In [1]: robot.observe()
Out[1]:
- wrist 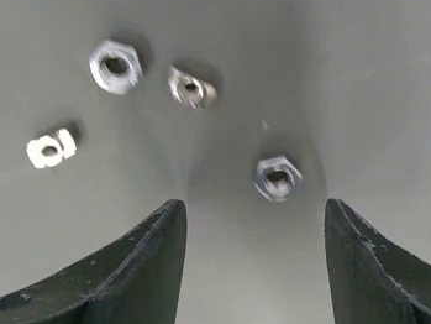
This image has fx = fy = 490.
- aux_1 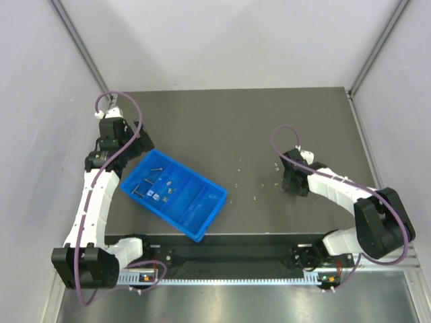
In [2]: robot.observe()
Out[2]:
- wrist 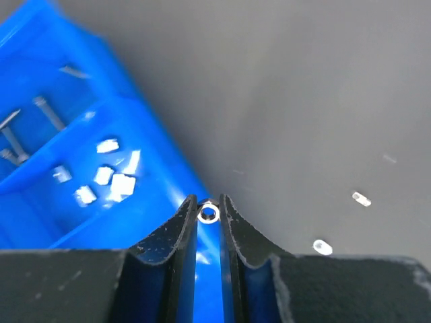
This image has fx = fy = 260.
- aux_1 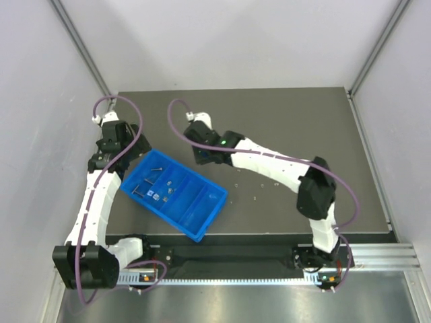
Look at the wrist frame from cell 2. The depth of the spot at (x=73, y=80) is 29.4 cm.
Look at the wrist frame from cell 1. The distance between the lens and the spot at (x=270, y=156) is 14.9 cm.
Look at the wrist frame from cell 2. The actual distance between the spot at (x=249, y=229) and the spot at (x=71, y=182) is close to 28.3 cm.
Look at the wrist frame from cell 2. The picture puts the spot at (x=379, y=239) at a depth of 27.8 cm.
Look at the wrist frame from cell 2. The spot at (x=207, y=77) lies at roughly 28.0 cm from the camera.
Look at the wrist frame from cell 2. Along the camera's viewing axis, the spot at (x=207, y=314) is 30.5 cm out.
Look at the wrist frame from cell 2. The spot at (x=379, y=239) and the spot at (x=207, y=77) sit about 25.1 cm from each other.
